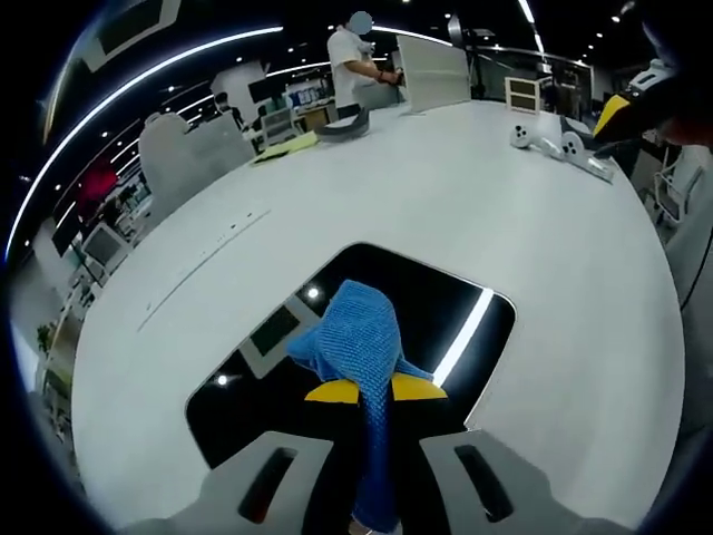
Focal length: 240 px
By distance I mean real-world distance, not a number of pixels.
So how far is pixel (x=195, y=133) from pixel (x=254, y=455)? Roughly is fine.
Looks like 1090 mm.

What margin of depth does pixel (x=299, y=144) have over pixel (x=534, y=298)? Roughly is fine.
About 556 mm.

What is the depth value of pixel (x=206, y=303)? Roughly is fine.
Its depth is about 219 mm.

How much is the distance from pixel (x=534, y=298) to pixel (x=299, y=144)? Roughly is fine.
It comes to 814 mm.

